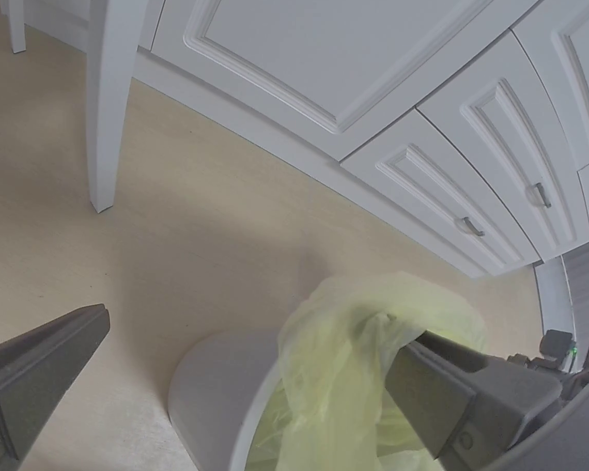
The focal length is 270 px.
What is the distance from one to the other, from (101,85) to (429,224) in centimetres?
71.5

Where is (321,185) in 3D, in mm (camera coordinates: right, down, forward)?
(62, -109, 597)

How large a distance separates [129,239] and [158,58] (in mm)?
306

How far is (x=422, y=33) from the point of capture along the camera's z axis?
27.9 centimetres

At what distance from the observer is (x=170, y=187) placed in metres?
0.380

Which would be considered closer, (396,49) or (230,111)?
(396,49)

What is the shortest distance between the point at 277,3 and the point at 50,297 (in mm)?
473

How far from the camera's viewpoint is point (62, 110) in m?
0.287

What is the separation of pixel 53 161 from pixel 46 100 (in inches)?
4.94

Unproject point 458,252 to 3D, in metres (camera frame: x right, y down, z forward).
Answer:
(0.501, 0.068, 0.791)

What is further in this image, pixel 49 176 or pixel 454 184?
pixel 454 184

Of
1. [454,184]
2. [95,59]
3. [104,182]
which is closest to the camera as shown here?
[95,59]

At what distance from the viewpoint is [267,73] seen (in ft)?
1.186

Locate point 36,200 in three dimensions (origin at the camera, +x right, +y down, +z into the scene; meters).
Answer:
(-0.335, -0.031, 0.248)

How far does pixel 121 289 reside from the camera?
30.1 cm

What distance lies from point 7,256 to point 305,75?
1.593 ft

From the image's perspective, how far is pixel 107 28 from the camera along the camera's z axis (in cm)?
8.9

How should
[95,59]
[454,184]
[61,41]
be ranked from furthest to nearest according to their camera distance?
[454,184] → [61,41] → [95,59]

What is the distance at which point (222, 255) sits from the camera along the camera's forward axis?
1.331 feet

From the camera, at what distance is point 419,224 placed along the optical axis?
68.3 cm

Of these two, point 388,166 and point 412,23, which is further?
point 388,166

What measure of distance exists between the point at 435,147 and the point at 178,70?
473 mm

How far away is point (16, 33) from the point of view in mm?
204
